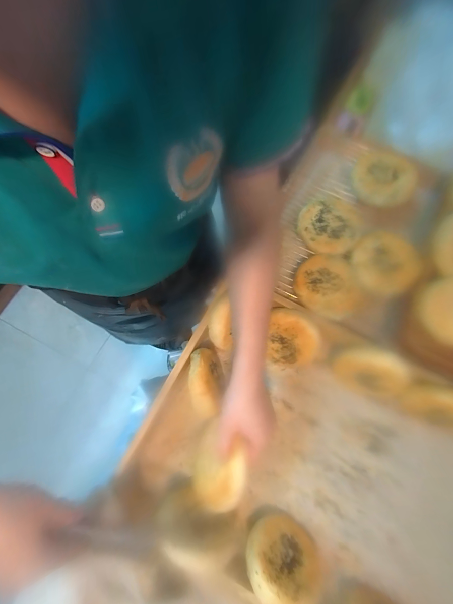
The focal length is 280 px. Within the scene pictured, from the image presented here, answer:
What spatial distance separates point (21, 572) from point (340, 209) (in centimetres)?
65.0

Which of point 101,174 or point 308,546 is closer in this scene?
point 101,174

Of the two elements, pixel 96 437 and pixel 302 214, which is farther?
pixel 96 437

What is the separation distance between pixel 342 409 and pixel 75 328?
4.268 feet

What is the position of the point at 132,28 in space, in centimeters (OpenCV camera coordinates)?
(-4.9, -14.1, 14.9)

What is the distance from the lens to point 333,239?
1.652ft

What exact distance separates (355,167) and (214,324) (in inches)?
17.53

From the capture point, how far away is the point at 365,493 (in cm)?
45.4

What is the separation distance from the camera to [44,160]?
183 mm

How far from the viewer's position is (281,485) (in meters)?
0.463

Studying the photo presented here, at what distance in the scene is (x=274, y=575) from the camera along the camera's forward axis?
35.5 cm

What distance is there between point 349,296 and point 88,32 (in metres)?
0.438

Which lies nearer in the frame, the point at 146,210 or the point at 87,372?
the point at 146,210

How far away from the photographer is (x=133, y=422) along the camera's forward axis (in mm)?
1258

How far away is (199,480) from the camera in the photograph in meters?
0.383

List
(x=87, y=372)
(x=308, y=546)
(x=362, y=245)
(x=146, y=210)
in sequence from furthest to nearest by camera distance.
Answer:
(x=87, y=372) > (x=362, y=245) > (x=308, y=546) > (x=146, y=210)

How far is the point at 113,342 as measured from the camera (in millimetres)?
1379

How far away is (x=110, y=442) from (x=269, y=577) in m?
1.055

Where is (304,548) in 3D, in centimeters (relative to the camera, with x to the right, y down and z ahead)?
(11.4, 36.0, 40.1)

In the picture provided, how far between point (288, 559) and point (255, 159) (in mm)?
511

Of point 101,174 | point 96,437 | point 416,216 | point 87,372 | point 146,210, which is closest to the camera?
point 101,174

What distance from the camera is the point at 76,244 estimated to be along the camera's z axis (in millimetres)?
219

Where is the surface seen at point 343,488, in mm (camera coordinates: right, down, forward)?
(195, 310, 457)
